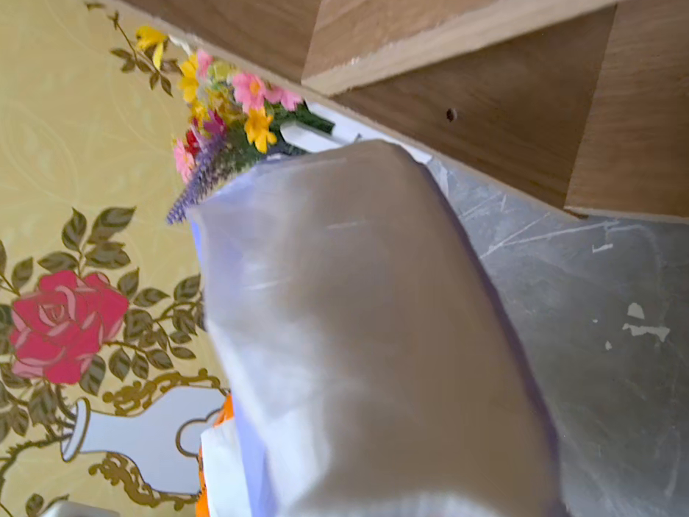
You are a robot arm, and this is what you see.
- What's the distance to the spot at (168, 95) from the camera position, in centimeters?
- 73.5cm.
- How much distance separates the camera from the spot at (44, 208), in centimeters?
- 64.9cm.
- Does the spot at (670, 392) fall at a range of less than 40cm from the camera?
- Yes.
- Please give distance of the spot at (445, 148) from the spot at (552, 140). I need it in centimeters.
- 6.8cm.
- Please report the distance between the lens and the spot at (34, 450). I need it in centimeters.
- 60.0cm.
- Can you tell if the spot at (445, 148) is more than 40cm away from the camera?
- No.
